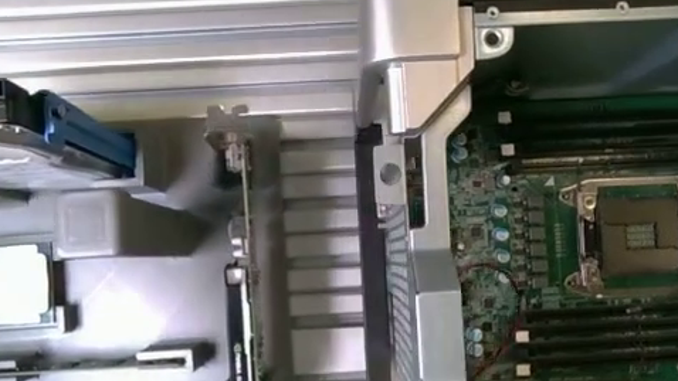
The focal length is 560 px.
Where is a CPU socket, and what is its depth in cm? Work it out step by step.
Position in the image: (641, 235)
Edge pixels: (632, 177), (641, 293)
Apparent span = sqrt((641 - 632)^2 + (293 - 177)^2) = 116 px
Actual span ≈ 7.5 cm
Distance from the camera = focal length * actual span / apparent span = 560 * 7.5 / 116 = 36.2 cm
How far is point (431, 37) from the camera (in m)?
0.212
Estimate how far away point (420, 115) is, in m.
0.214
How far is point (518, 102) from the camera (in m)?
0.361
